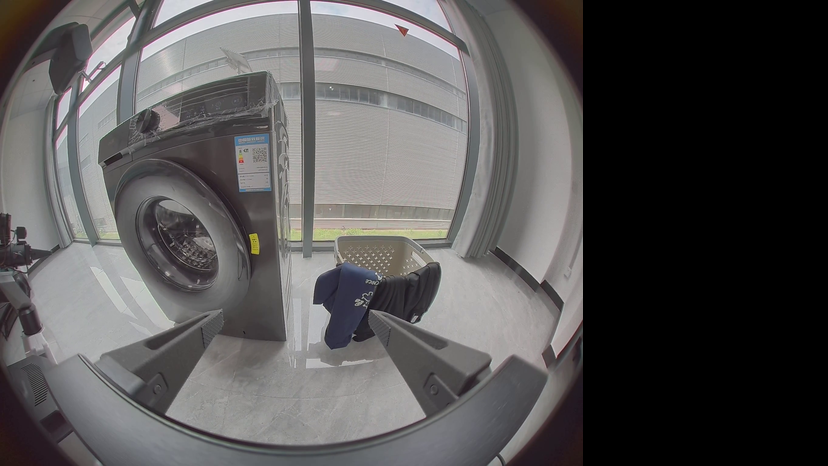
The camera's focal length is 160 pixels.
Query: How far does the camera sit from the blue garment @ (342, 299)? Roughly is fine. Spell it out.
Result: Forty-six centimetres.
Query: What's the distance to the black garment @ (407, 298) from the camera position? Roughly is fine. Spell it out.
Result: Forty-five centimetres.
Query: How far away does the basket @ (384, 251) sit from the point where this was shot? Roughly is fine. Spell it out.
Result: Sixty-nine centimetres.
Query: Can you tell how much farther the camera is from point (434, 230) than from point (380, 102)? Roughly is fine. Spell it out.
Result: Forty-one centimetres.
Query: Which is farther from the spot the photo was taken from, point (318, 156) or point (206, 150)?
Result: Point (318, 156).
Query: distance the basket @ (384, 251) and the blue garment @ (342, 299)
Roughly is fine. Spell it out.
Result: Thirty-eight centimetres.
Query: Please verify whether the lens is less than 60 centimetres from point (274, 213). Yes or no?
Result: Yes.
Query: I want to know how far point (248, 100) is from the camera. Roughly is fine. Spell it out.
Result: Twenty-two centimetres.
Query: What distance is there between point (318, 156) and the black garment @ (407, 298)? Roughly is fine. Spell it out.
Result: Ninety-five centimetres.
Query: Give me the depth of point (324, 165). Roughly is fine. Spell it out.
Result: One hundred two centimetres.
